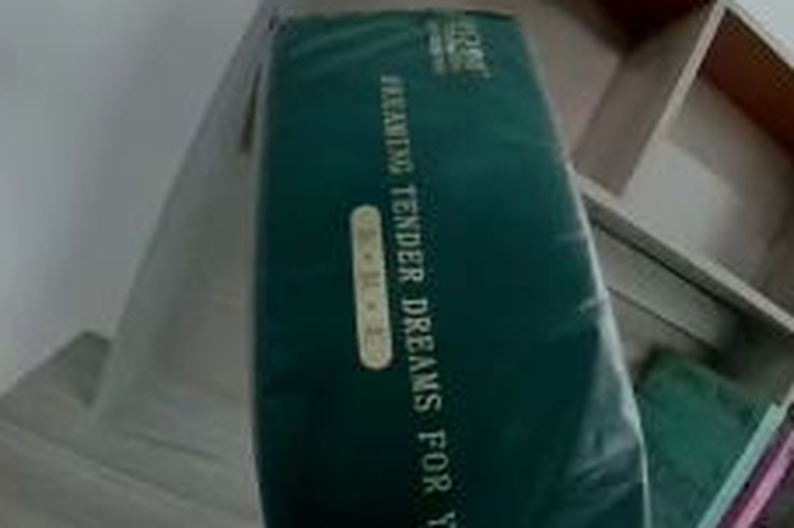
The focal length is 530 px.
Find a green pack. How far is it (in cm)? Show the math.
Position in the image: (445, 417)
Opposite edges: (255, 399), (621, 367)
Size in the image = sqrt((621 - 255)^2 + (399 - 367)^2) = 367 px
True size: about 7.5 cm
Distance = focal length * true size / size in the image = 530 * 7.5 / 367 = 10.8 cm
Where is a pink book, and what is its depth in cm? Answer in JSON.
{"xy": [739, 522], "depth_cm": 48.8}
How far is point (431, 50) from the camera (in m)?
0.119
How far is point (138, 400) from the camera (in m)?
0.409
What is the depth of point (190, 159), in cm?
32.8
